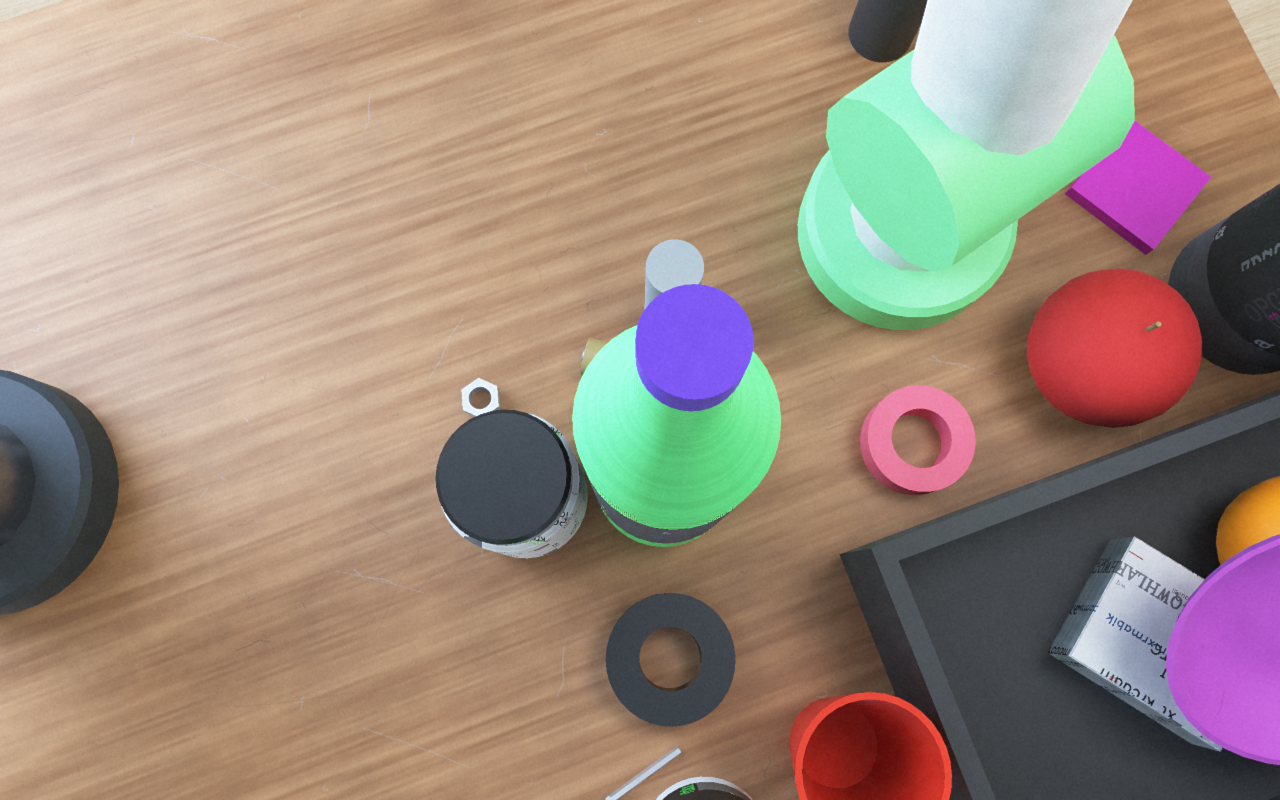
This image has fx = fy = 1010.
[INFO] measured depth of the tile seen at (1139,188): 573 mm
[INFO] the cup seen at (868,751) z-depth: 520 mm
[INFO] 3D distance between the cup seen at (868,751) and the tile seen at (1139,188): 347 mm
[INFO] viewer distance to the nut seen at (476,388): 552 mm
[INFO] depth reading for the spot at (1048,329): 513 mm
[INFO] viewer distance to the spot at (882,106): 408 mm
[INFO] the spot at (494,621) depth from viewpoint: 536 mm
